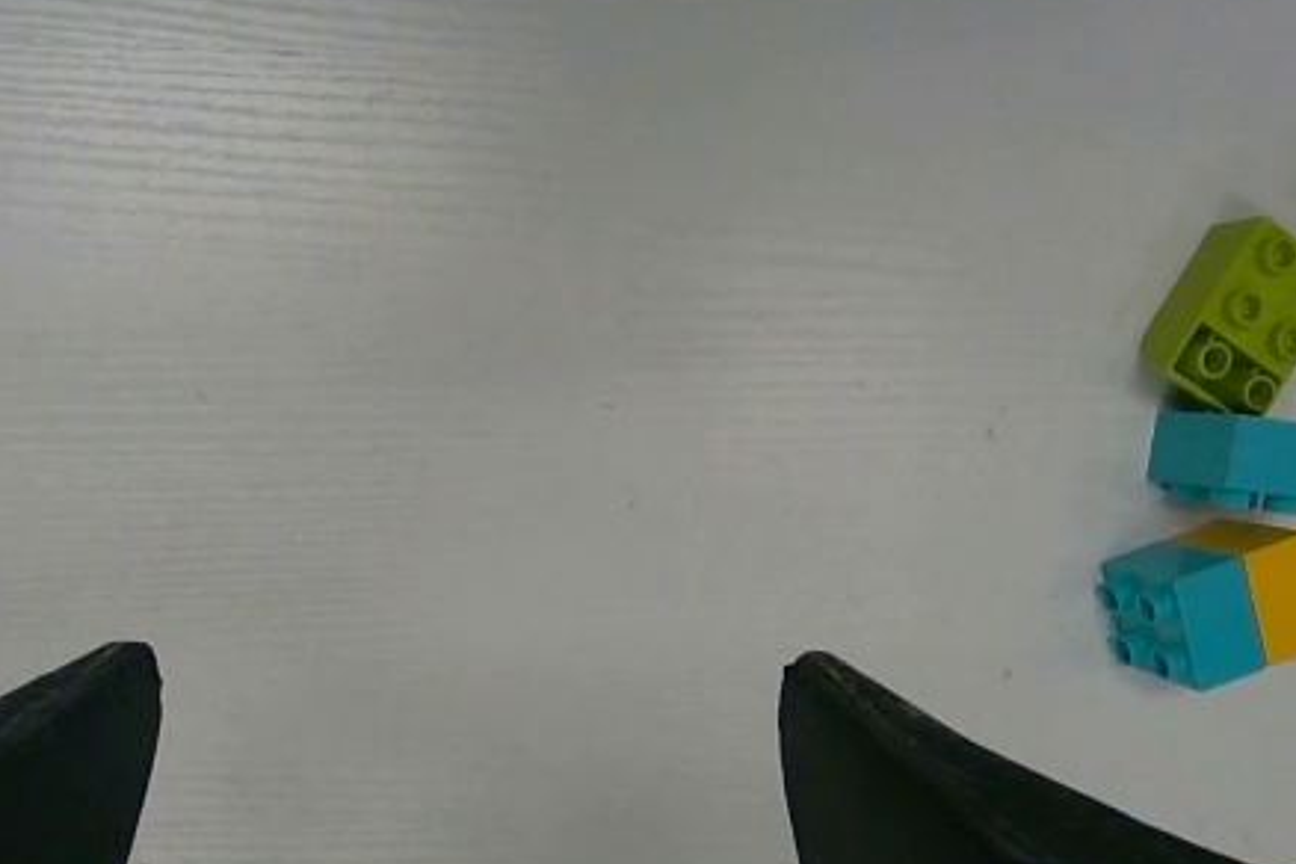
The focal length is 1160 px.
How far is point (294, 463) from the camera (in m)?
0.291
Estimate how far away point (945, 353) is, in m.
0.308
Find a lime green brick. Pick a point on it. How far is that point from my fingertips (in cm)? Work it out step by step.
Where the fingertips would meet: at (460, 674), depth ≈ 14.9 cm
Lime green brick: at (1247, 309), depth ≈ 29.6 cm
Ahead = object depth - fingertip depth = 29.6 - 14.9 = 14.7 cm
Right of the fingertips ≈ 19.8 cm
Down from the fingertips ≈ -7.7 cm
Straight-line distance = √(ahead² + right² + down²) = √(14.7² + 19.8² + (-7.7)²) = 25.8 cm
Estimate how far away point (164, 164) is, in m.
0.279
